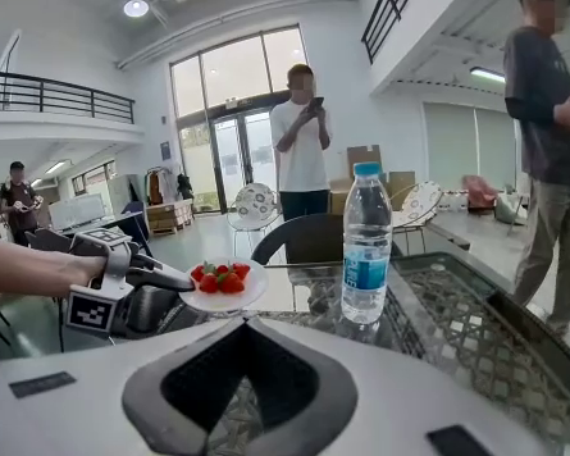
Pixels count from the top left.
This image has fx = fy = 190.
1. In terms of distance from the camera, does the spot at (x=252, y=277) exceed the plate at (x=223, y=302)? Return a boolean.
true
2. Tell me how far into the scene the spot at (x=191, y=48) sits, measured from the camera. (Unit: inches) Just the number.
124.0
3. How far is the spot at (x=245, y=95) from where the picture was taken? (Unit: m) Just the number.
3.706
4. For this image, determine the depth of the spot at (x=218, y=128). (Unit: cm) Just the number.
397.0
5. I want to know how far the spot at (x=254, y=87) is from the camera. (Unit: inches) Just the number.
143.9
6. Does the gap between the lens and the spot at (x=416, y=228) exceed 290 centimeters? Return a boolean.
false
